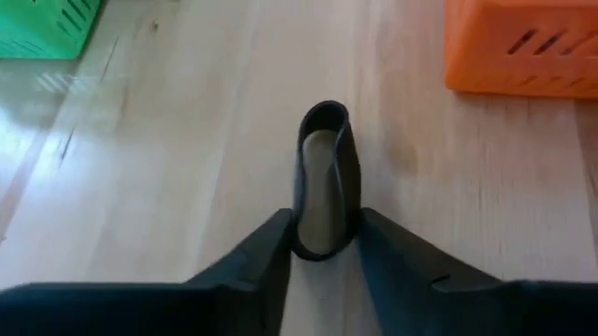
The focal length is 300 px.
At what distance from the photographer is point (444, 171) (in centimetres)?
11.1

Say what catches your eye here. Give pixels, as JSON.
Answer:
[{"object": "short thick black rubber band", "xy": [302, 177]}]

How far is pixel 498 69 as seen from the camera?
9.9cm

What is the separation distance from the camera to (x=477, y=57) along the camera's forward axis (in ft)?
0.316

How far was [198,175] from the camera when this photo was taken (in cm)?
12.3

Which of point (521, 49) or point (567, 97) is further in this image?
point (567, 97)

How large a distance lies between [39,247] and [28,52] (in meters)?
0.093

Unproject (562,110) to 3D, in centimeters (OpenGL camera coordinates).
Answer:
(9.8, 2.3, -11.3)

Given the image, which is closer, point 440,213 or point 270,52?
point 440,213

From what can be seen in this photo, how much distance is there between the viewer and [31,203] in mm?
129

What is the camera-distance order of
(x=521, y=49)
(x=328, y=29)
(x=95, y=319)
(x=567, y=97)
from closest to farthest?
(x=95, y=319) → (x=521, y=49) → (x=567, y=97) → (x=328, y=29)

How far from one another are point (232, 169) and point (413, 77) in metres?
0.083

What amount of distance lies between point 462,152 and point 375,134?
0.032m

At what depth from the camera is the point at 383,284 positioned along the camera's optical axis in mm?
82

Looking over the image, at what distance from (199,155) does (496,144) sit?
0.116 meters

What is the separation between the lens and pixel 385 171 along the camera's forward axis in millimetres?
114

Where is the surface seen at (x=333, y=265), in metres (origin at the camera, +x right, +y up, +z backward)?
(0.011, -0.033, -0.106)

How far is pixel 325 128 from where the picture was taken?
0.370 ft
